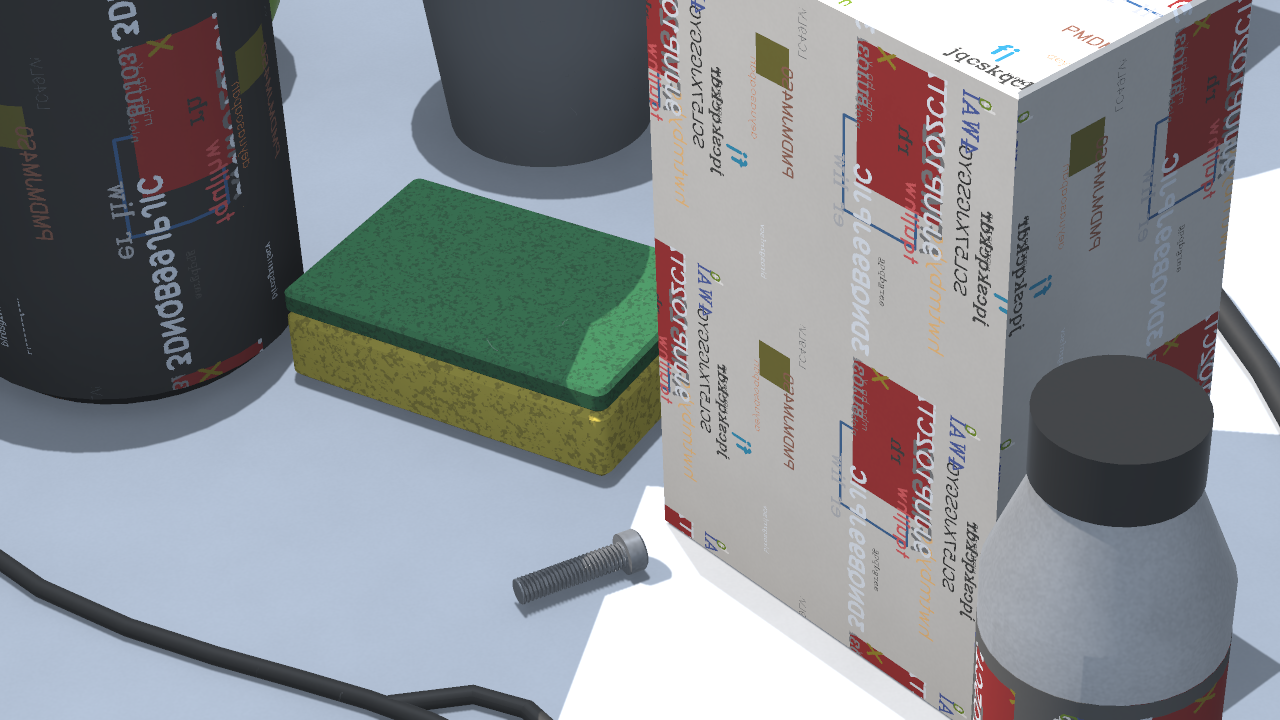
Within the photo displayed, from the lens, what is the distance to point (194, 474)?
2.101ft

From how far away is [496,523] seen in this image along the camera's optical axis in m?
0.622

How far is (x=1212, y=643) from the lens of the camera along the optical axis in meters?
0.472

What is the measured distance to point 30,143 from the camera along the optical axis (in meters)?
0.614

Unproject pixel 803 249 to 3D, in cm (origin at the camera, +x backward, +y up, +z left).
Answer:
(-53.8, 2.1, -3.1)

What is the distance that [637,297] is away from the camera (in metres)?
0.648

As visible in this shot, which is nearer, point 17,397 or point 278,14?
point 17,397

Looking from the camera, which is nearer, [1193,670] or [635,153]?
[1193,670]

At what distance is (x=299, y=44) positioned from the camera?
0.799m

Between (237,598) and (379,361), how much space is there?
73 mm

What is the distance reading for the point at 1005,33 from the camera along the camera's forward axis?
0.489m

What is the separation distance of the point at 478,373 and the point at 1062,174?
0.610 feet

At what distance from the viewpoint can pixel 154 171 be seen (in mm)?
623

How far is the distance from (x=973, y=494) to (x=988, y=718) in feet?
0.174

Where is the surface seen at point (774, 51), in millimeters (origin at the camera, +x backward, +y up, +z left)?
(-519, 57, -25)

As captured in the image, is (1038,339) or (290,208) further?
(290,208)

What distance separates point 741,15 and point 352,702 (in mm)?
163
